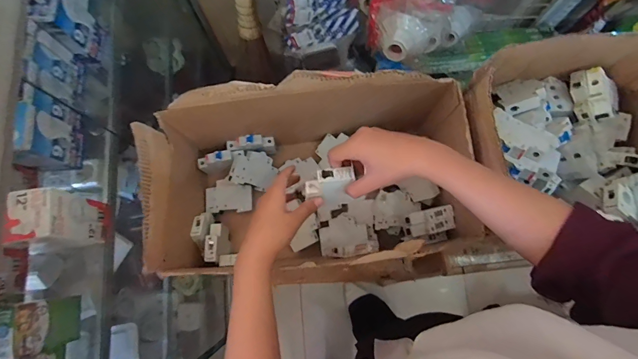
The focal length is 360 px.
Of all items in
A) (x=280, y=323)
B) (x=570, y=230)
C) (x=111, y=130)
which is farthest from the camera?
(x=280, y=323)

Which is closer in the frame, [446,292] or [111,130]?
[111,130]

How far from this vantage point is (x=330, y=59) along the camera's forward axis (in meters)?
0.812

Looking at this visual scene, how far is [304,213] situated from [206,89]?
0.736ft

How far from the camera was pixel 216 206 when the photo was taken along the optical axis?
0.656m

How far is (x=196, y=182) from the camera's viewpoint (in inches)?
25.53

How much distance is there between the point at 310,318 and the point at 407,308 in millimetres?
493

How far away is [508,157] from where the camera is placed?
46.8 centimetres

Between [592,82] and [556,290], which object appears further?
[592,82]

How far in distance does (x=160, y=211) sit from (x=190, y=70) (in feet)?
2.420

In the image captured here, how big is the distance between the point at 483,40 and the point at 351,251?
1017 millimetres

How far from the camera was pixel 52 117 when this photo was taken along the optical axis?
1.665 ft

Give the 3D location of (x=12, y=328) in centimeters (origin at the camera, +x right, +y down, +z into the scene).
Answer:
(-34.7, 16.8, 40.4)

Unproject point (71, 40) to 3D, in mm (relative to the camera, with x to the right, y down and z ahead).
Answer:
(-385, -215, 555)

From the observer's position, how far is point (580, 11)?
1.256 m

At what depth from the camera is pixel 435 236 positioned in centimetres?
58.0

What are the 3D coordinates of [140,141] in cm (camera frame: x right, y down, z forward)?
(-25.4, -5.4, 50.8)

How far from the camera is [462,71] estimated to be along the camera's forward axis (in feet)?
4.095

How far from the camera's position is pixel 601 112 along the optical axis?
1.790 ft

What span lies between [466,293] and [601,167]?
3.151 ft

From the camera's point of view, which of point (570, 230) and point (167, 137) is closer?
point (570, 230)

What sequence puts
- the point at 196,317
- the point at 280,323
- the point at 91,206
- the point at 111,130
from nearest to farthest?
1. the point at 91,206
2. the point at 111,130
3. the point at 196,317
4. the point at 280,323

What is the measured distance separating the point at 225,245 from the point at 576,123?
0.596m
